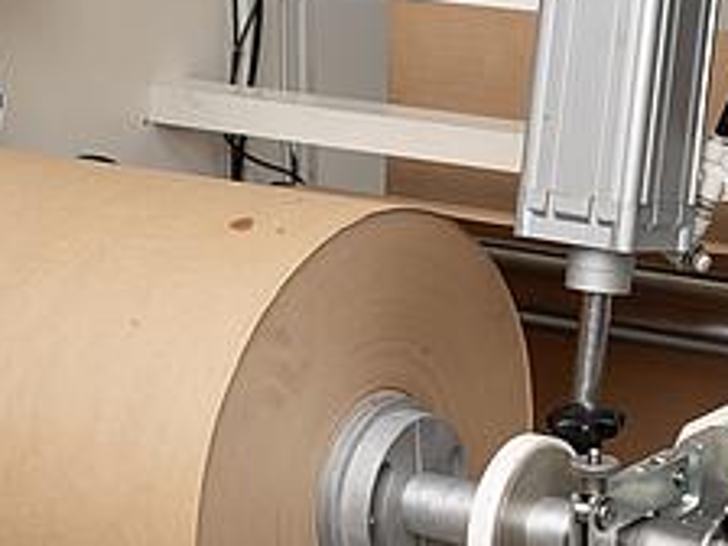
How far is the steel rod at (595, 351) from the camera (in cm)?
236.9
